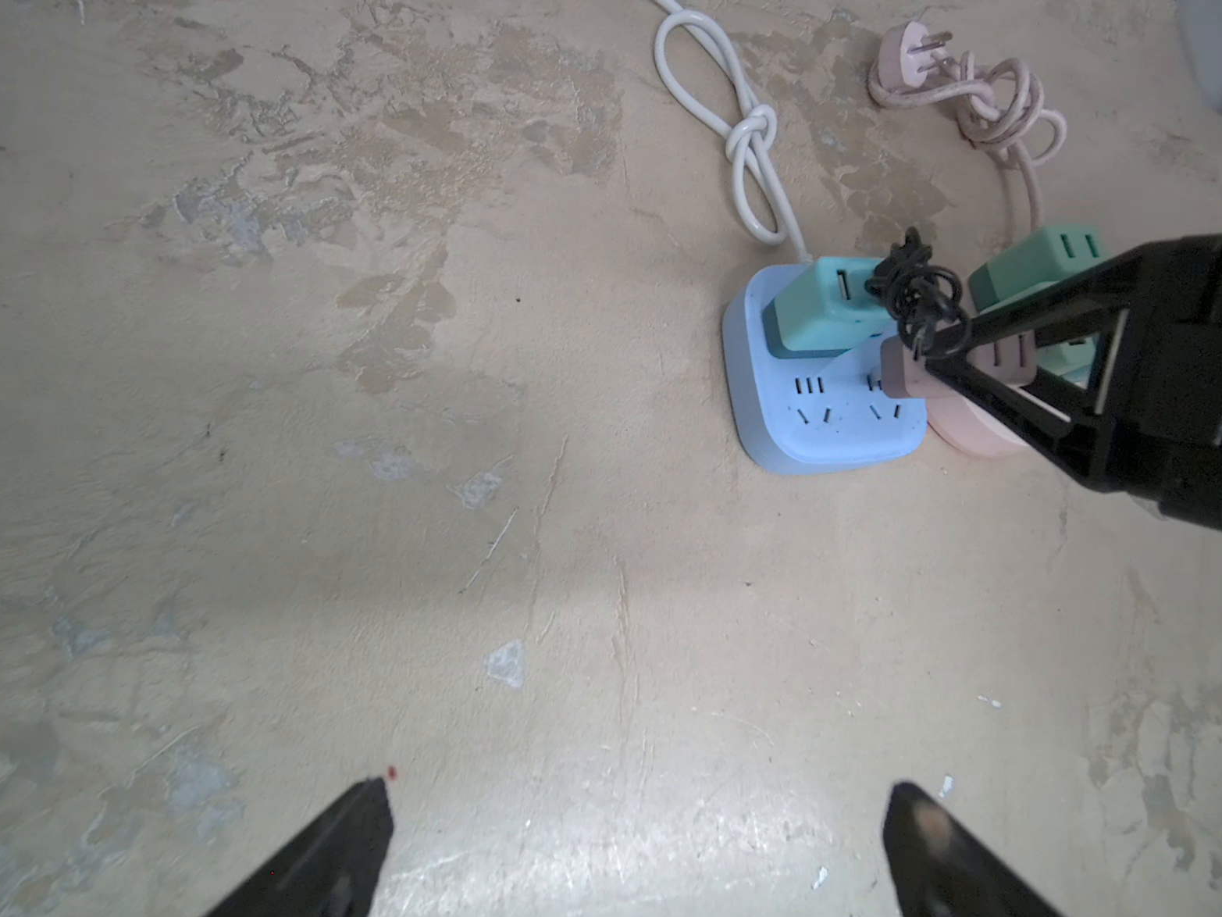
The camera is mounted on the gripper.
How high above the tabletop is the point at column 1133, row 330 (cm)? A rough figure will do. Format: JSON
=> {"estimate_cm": 15}
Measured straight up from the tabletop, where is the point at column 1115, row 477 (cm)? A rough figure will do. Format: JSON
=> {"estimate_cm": 13}
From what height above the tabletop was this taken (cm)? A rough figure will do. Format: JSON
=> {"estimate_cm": 24}
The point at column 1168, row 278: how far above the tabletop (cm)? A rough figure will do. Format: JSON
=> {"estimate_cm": 16}
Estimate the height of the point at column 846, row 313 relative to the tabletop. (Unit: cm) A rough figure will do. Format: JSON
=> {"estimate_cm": 8}
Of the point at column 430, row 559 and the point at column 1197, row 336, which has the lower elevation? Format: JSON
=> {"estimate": "point at column 430, row 559"}
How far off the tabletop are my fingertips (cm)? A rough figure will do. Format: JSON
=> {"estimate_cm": 14}
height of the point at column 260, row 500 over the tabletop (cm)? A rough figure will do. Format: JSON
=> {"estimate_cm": 0}
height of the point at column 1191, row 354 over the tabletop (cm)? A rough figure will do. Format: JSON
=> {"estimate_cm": 16}
